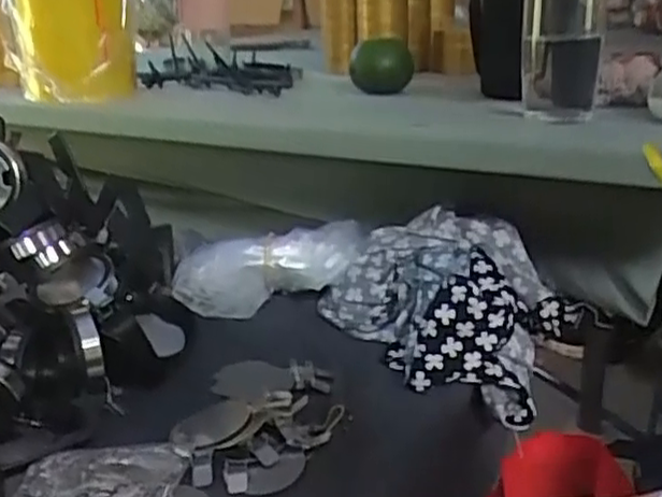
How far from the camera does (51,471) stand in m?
0.497

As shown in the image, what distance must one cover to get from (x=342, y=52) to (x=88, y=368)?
2.516 ft

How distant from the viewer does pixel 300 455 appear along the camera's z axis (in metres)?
0.537

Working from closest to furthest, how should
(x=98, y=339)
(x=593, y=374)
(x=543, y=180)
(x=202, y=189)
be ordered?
(x=98, y=339) → (x=543, y=180) → (x=202, y=189) → (x=593, y=374)

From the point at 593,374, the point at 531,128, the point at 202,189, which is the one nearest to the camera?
the point at 531,128

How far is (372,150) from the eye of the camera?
66.8 cm

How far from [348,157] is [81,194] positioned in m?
0.242

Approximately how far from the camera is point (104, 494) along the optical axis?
0.476m

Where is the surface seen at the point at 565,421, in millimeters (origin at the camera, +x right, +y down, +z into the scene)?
(353, 259, 1134)

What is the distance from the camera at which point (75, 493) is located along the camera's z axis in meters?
0.476

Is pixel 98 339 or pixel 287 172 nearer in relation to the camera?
pixel 98 339

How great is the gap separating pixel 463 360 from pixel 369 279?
0.132 meters

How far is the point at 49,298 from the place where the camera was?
65.1cm

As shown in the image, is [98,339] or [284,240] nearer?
[98,339]

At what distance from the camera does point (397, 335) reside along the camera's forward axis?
67.0 centimetres

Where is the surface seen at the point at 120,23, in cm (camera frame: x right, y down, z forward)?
(-24.1, -25.8, 86.9)

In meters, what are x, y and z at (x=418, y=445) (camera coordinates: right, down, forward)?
(0.076, 0.170, 0.653)

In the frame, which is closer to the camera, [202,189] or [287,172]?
[287,172]

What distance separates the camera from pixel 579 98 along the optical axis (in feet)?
2.418

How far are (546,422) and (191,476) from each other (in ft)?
2.469

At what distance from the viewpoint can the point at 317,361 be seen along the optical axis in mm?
654

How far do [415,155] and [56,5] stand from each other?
1.630 feet

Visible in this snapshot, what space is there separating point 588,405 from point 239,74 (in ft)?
2.153
